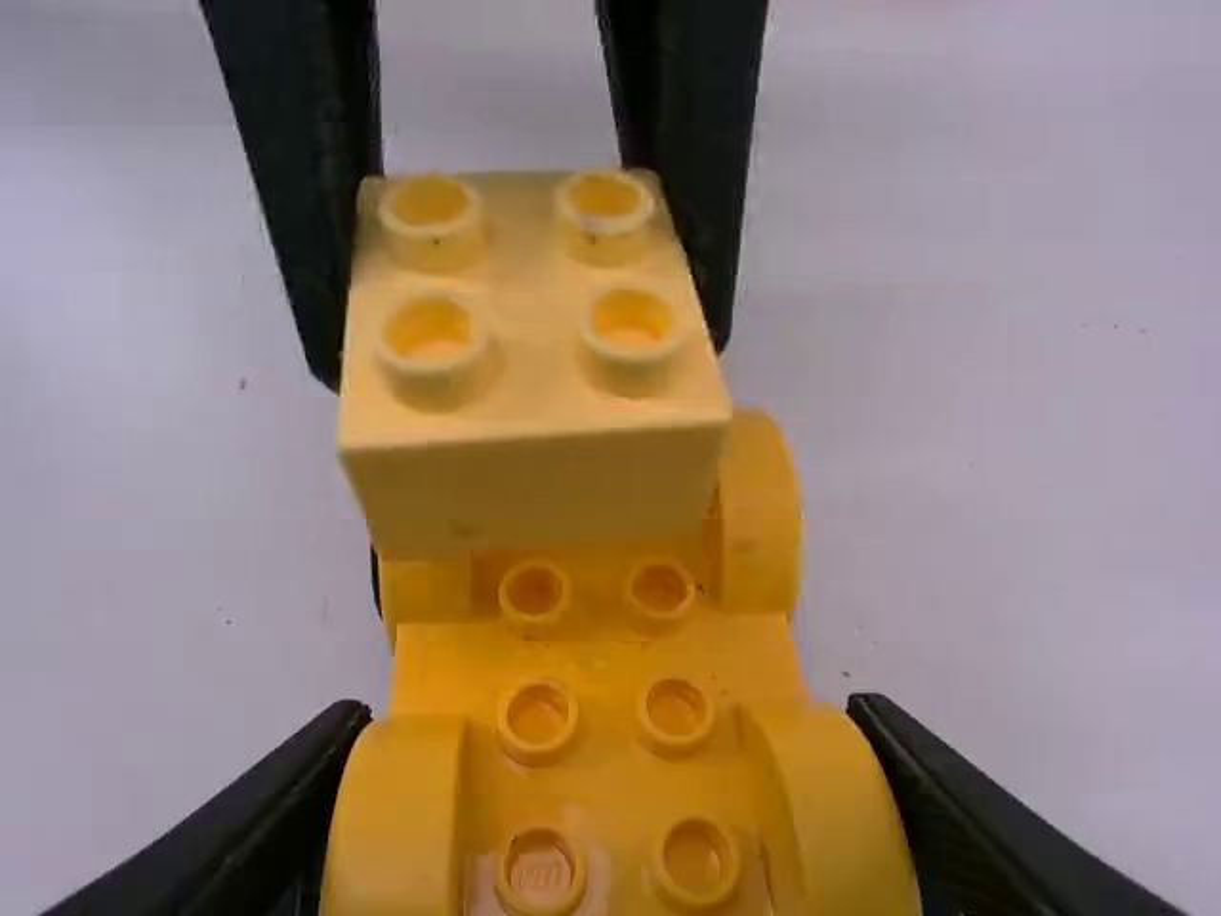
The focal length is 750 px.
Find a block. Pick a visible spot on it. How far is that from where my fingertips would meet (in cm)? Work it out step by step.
Where the fingertips would meet: pixel (618, 741), depth ≈ 9.5 cm
Block: pixel (537, 401), depth ≈ 6.2 cm
Ahead = object depth - fingertip depth = 6.2 - 9.5 = -3.3 cm
Right of the fingertips ≈ -0.7 cm
Down from the fingertips ≈ -4.0 cm
Distance = √(ahead² + right² + down²) = √((-3.3)² + (-0.7)² + (-4.0)²) = 5.2 cm
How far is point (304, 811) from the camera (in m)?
0.072
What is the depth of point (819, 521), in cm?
13.5
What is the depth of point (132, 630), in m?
0.118
